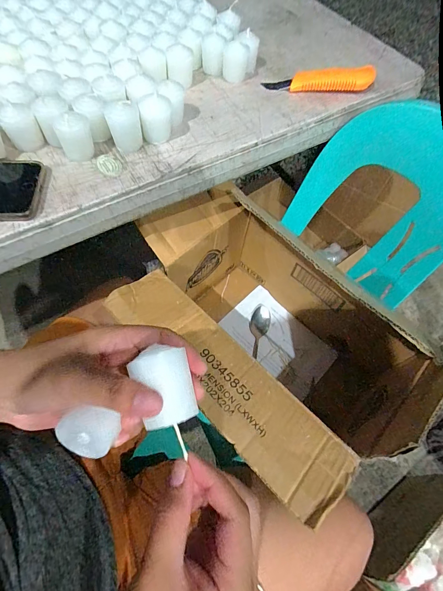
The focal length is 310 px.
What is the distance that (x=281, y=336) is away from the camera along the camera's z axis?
62.3cm

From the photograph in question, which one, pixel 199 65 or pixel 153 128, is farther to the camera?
pixel 199 65

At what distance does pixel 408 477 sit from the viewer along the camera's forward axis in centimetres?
85.5

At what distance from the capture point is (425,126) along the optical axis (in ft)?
1.39

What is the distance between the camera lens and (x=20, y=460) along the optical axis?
0.977 ft

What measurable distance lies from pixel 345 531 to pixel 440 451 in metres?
0.68

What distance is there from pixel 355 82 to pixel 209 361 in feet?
1.51

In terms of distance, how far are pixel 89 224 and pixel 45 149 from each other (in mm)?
111

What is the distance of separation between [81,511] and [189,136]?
44.3 cm

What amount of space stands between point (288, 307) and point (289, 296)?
1.06 inches

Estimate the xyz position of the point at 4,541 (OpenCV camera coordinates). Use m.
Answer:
(-0.167, 0.189, 0.236)

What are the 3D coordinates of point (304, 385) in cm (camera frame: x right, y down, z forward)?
(15.3, 16.6, 56.8)

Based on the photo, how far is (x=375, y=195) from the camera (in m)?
1.08

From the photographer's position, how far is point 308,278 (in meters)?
0.55

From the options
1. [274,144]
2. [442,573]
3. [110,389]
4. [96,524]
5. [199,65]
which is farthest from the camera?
[442,573]

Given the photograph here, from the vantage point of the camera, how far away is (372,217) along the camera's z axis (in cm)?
113.7

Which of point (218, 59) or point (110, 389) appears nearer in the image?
point (110, 389)

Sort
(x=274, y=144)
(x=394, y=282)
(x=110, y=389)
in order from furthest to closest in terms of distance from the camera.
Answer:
(x=394, y=282) → (x=274, y=144) → (x=110, y=389)

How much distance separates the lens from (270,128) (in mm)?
419

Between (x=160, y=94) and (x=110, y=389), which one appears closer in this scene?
(x=110, y=389)

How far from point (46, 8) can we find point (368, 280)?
68.2cm

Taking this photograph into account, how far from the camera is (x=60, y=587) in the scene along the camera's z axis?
248 mm

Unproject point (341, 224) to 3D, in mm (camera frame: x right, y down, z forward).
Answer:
(445, -263, 1145)
